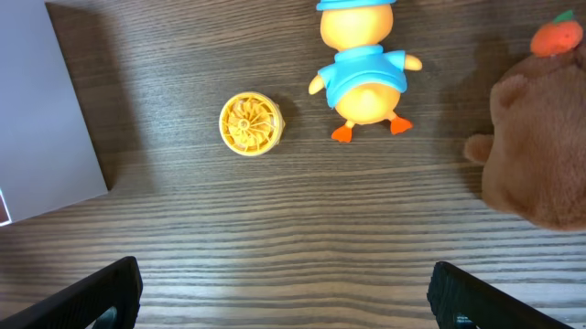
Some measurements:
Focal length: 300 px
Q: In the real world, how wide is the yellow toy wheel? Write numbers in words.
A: Five centimetres
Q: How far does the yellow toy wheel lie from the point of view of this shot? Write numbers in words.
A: Twenty-four centimetres
